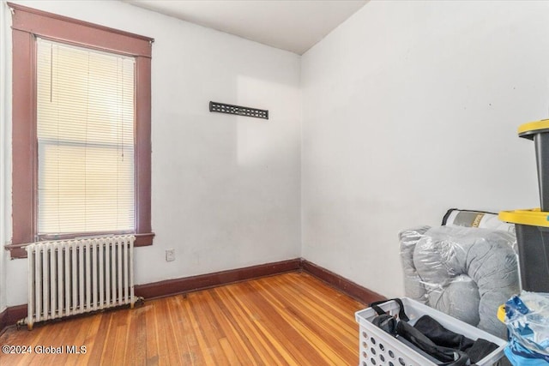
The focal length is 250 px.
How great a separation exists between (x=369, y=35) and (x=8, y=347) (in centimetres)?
354

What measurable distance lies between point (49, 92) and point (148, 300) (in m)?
1.94

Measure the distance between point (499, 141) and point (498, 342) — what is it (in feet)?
3.44

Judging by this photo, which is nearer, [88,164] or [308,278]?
[88,164]

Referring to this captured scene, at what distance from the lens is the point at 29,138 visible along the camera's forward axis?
1933mm

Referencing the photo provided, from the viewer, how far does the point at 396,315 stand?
116cm

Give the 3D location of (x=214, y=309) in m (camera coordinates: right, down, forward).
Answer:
(-0.50, 1.07, 2.10)

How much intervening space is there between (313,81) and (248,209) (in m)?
1.66

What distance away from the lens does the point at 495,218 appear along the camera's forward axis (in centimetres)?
128

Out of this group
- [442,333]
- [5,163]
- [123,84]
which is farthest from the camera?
[123,84]

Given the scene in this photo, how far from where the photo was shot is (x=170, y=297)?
2.35 m

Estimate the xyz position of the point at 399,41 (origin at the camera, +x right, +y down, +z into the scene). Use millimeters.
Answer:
(966, -1095, 1936)

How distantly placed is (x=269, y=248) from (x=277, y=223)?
0.99ft

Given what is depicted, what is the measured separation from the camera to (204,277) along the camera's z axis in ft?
8.30

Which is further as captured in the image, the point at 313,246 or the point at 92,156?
the point at 313,246

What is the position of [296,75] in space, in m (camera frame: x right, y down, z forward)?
(0.27, -1.35, 3.12)

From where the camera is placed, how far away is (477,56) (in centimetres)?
148

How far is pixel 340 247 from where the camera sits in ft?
8.25

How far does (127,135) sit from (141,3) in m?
1.19

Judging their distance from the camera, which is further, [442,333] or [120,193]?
[120,193]

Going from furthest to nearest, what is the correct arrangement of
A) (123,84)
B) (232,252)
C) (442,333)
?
(232,252) → (123,84) → (442,333)

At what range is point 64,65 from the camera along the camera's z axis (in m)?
2.06

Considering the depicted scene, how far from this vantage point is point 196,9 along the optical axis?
230 centimetres
